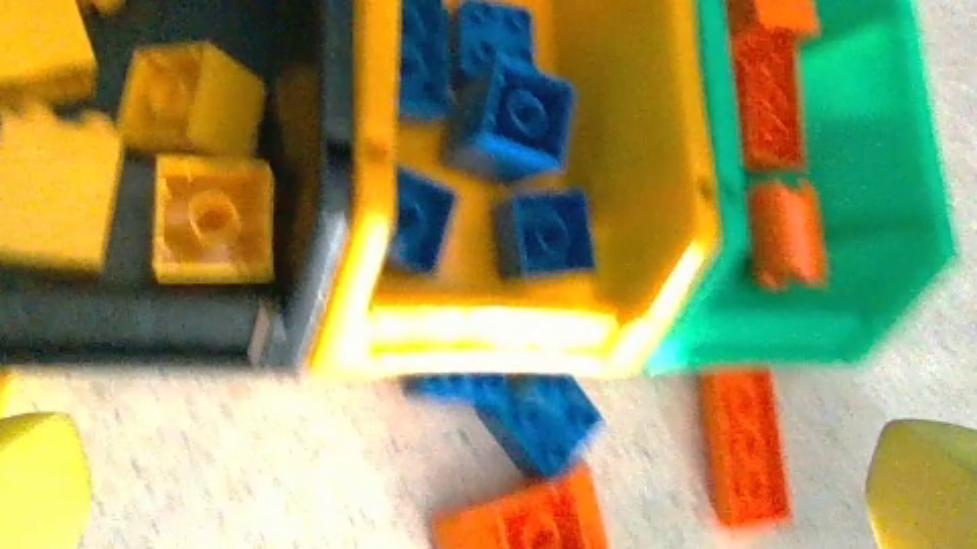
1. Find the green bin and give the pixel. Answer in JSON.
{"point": [870, 150]}
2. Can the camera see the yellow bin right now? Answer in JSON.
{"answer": true}
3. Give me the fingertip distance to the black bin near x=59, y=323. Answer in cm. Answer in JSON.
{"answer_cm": 16}
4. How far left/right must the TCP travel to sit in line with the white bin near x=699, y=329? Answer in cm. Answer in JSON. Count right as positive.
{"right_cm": null}
